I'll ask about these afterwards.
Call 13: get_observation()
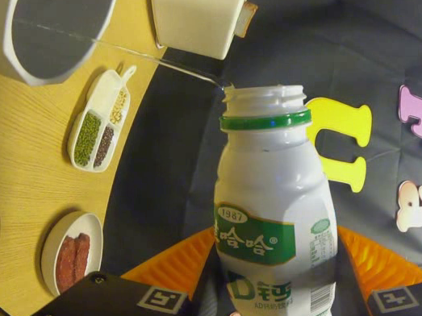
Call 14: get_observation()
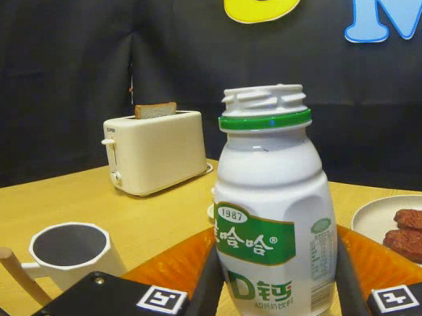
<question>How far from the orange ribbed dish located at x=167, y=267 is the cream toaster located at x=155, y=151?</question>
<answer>51.8 cm</answer>
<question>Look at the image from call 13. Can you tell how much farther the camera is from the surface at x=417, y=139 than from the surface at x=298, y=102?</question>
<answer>88.1 cm</answer>
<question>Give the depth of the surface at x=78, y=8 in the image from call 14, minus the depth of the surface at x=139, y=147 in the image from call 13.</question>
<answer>21.9 cm</answer>
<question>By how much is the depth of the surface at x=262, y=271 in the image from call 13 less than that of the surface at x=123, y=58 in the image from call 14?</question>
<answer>119.7 cm</answer>
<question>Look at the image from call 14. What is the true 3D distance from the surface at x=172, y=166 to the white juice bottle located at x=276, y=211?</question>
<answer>57.1 cm</answer>
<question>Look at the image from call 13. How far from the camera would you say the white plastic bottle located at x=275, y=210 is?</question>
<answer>9.3 cm</answer>
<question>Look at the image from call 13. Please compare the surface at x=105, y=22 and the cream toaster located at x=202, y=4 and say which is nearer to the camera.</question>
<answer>The surface at x=105, y=22</answer>
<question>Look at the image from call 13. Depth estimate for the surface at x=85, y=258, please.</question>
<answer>46.7 cm</answer>
